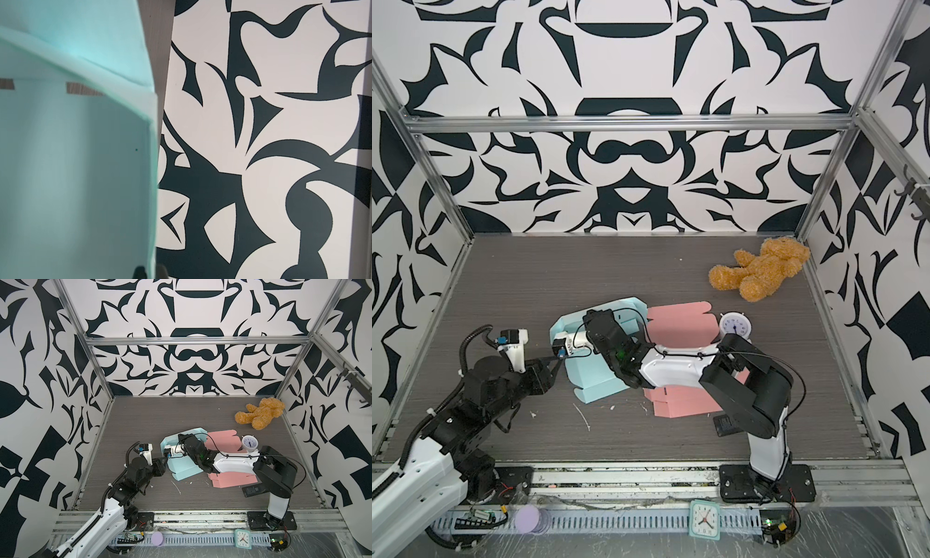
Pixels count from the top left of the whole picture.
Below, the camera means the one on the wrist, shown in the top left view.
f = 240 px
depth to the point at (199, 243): 52.4 cm.
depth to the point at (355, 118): 49.2 cm.
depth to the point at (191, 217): 53.1 cm.
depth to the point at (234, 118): 53.3 cm.
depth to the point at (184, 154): 54.3 cm.
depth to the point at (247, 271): 50.6 cm.
